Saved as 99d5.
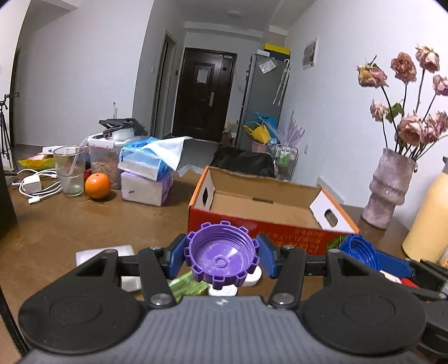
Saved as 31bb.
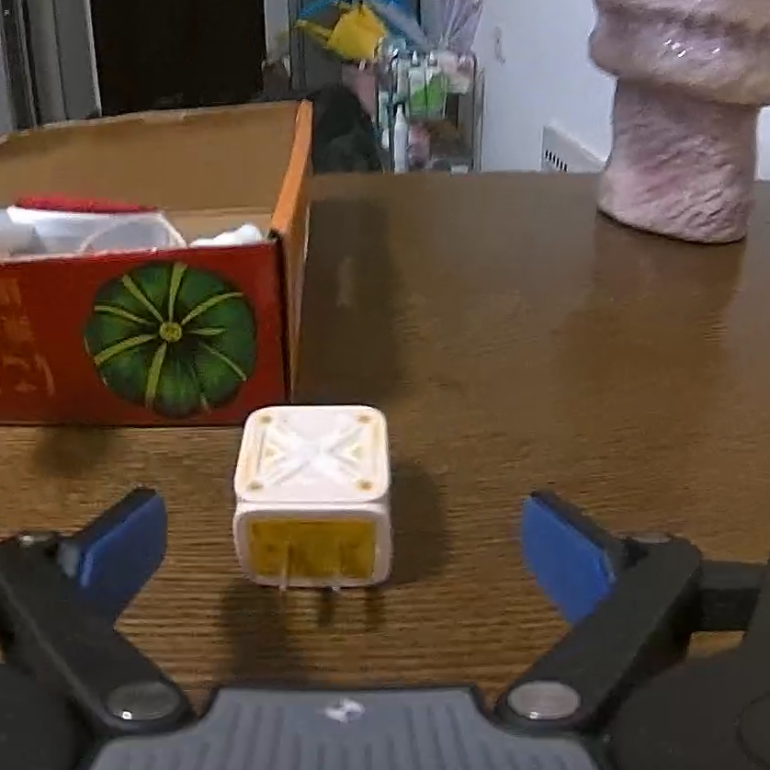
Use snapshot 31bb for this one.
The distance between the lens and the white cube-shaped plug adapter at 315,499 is 14 centimeters.
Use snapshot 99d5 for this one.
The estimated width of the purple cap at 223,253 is 5 centimeters.
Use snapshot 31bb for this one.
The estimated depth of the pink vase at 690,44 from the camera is 32 centimeters.
